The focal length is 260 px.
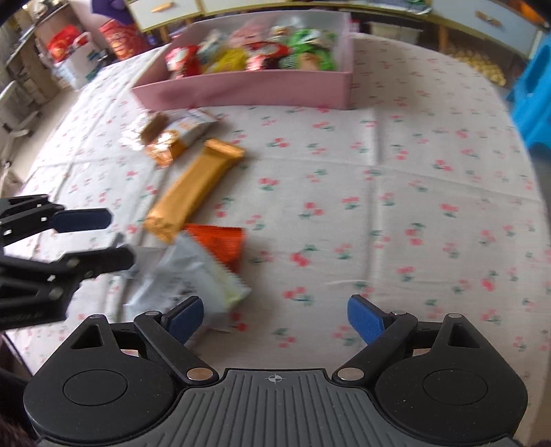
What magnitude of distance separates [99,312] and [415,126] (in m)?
0.349

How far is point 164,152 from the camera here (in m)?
0.229

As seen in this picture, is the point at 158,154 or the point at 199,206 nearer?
the point at 199,206

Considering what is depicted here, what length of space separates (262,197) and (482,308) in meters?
0.197

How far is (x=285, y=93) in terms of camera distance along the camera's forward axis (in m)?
0.230

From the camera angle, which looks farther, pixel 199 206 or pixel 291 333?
pixel 199 206

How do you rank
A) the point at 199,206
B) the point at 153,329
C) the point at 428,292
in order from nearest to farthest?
1. the point at 153,329
2. the point at 428,292
3. the point at 199,206

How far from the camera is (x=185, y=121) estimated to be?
24.1 cm

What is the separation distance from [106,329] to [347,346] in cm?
13.9

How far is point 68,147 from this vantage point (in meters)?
0.308

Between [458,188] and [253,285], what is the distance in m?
0.192

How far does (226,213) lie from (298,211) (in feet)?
0.192

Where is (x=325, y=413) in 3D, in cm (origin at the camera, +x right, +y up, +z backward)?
(1.0, -3.7, -4.4)

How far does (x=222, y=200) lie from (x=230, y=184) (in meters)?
0.017

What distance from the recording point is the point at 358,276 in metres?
0.170

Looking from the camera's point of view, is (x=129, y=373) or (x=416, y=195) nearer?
(x=129, y=373)

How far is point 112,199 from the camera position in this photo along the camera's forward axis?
0.763 feet

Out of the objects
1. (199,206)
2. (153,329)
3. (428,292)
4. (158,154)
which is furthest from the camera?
(158,154)

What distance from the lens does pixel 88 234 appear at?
22.1cm

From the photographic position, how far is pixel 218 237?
7.15 inches

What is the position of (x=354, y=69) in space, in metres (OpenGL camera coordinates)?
(0.097, 0.209, -0.260)

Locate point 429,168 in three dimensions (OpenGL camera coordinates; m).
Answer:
(0.136, 0.061, -0.193)

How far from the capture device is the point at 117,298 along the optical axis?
18.6 centimetres
